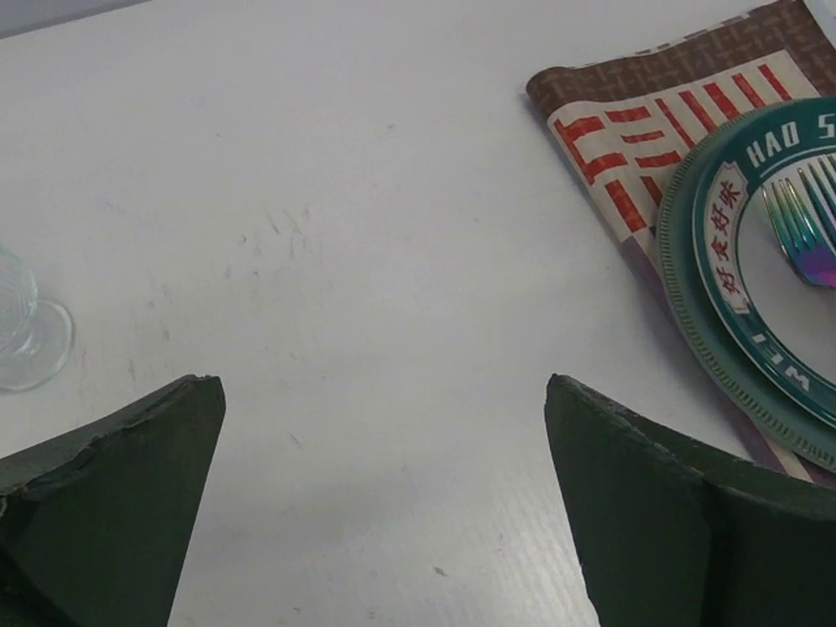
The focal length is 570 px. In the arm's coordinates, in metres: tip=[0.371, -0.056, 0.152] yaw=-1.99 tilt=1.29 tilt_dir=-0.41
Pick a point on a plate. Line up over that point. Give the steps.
Plate: at (798, 353)
Going straight down, the gripper lands at: (394, 467)
Error right in the picture ≈ 0.188 m
Error up in the picture ≈ 0.045 m
Picture right, in the arm's axes = (cos(yaw), sin(yaw)) = (cos(-1.99), sin(-1.99)) = (-0.407, -0.913)
Picture up, in the arm's axes = (-sin(yaw), cos(yaw)) = (0.913, -0.407)
Move = error right × picture right + error up × picture up = 0.188 × (-0.407, -0.913) + 0.045 × (0.913, -0.407) = (-0.035, -0.190) m
New position = tip + move = (0.371, -0.056) + (-0.035, -0.190) = (0.336, -0.246) m
Distance to move = √((-0.035)² + (-0.190)²) = 0.193 m
Lined up before moving (within 0.02 m)? 0.193 ≥ 0.02, so no
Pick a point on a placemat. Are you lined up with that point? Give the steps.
Placemat: at (632, 107)
Going straight down, the gripper lands at: (394, 467)
Error right in the picture ≈ 0.146 m
Error up in the picture ≈ 0.212 m
Picture right, in the arm's axes = (cos(yaw), sin(yaw)) = (cos(-1.99), sin(-1.99)) = (-0.407, -0.913)
Picture up, in the arm's axes = (-sin(yaw), cos(yaw)) = (0.913, -0.407)
Move = error right × picture right + error up × picture up = 0.146 × (-0.407, -0.913) + 0.212 × (0.913, -0.407) = (0.134, -0.220) m
New position = tip + move = (0.371, -0.056) + (0.134, -0.220) = (0.505, -0.276) m
Distance to move = √(0.134² + (-0.220)²) = 0.258 m
Lined up (within 0.02 m)? 0.258 ≥ 0.02, so no
